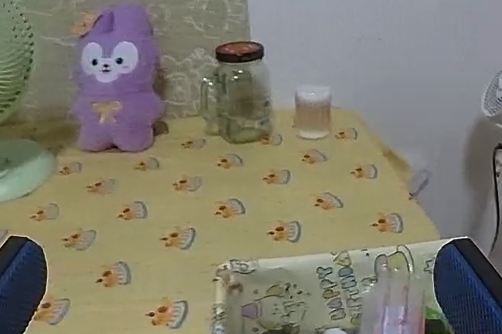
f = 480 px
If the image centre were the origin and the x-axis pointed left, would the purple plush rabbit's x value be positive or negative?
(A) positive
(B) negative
A
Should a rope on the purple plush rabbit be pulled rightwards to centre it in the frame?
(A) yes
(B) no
A
